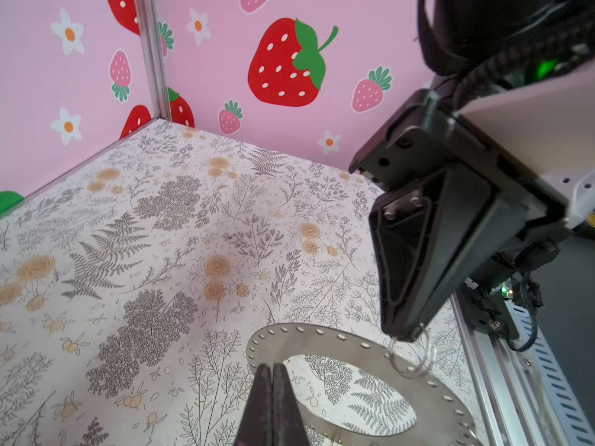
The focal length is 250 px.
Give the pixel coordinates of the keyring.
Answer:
(332, 344)

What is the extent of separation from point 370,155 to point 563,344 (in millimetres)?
489

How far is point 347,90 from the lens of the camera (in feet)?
1.994

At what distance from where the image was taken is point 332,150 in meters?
0.697

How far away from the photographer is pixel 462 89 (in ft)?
0.445

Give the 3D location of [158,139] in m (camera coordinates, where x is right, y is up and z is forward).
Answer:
(-0.339, 0.188, 0.584)

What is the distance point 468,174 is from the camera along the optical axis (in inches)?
4.97

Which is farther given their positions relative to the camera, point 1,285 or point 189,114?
point 189,114

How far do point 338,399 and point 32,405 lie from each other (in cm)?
31.2

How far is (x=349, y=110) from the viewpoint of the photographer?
63.1 centimetres

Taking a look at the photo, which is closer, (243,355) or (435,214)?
(435,214)

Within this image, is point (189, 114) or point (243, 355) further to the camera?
point (189, 114)

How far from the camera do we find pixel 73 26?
1.407 ft

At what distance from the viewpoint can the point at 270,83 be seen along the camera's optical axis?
625 millimetres

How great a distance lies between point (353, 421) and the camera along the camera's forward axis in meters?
0.270

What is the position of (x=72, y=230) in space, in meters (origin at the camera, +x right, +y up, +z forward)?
(-0.350, -0.011, 0.354)

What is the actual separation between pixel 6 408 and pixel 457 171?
40.5 cm
